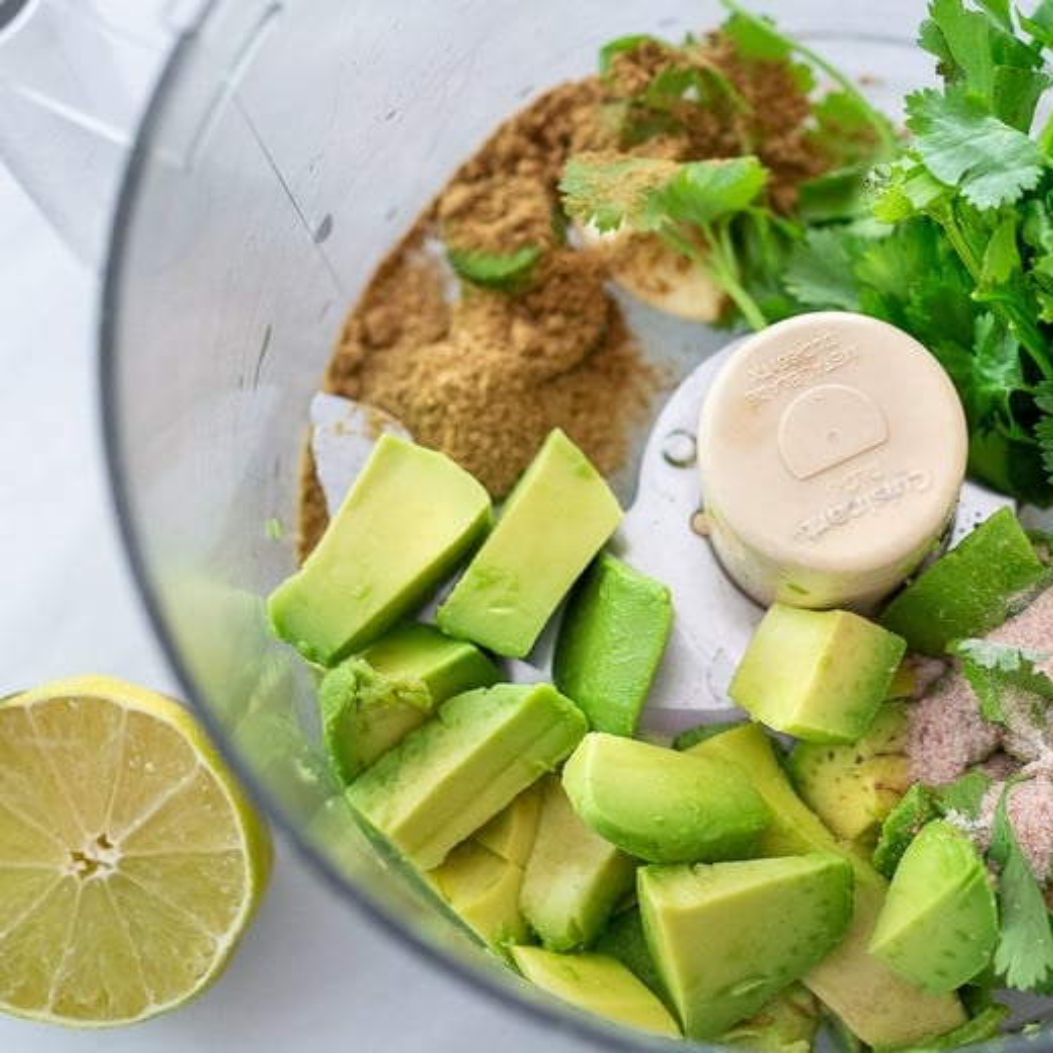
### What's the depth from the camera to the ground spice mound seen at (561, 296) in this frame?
447 mm

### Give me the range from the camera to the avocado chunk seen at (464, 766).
383 mm

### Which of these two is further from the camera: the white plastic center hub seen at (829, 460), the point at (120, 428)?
the white plastic center hub seen at (829, 460)

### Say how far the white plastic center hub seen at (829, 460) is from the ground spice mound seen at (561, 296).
78 mm

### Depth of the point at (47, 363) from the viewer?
447 mm

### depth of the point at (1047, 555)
405 mm

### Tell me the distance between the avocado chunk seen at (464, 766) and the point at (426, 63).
137 mm

